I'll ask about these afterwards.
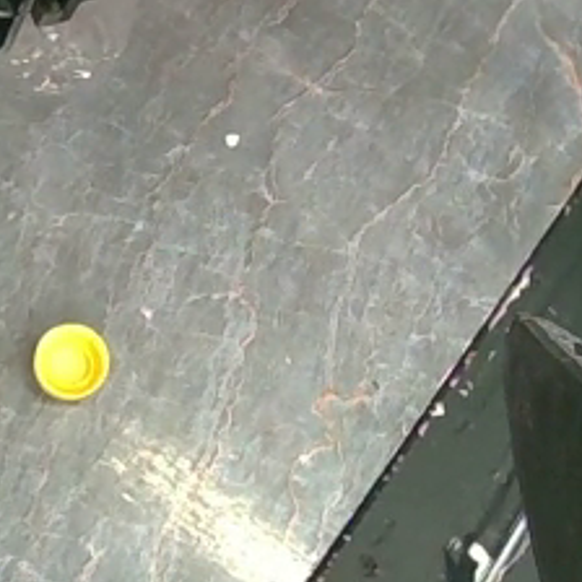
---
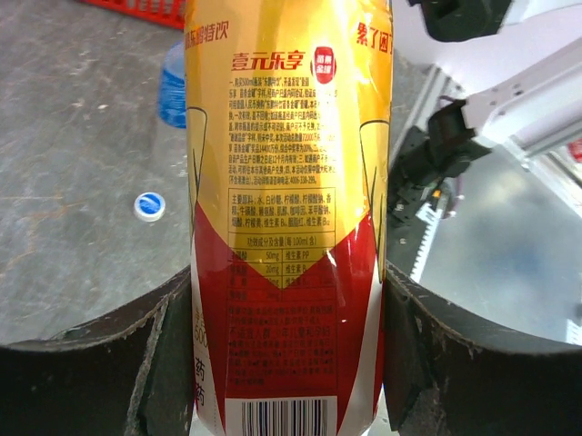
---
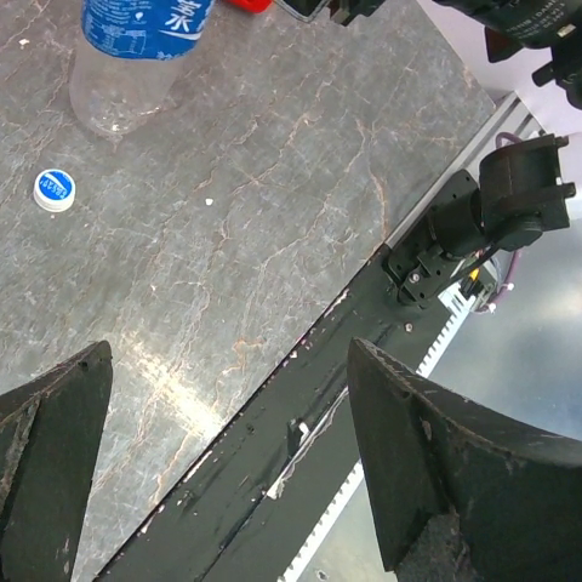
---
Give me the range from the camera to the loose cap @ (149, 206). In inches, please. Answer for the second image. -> 15.4 inches
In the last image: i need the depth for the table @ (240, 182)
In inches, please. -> 17.8 inches
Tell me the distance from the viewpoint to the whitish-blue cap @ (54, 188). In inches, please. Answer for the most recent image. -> 14.3 inches
